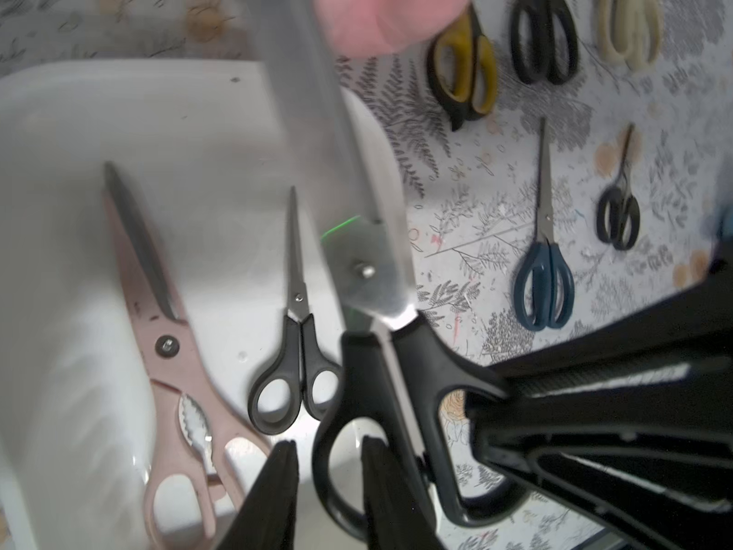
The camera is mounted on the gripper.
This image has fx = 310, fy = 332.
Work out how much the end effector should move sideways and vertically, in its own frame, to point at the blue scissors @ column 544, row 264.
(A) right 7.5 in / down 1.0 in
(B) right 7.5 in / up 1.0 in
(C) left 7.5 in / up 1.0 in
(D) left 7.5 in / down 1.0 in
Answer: (A)
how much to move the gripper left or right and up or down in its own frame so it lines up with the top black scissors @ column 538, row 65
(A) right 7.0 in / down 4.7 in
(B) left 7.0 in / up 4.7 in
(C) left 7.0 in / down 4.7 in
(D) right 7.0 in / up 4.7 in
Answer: (D)
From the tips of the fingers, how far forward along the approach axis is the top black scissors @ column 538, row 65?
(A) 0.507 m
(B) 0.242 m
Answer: (B)
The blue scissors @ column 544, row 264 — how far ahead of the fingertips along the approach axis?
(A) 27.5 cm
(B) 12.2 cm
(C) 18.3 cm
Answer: (C)
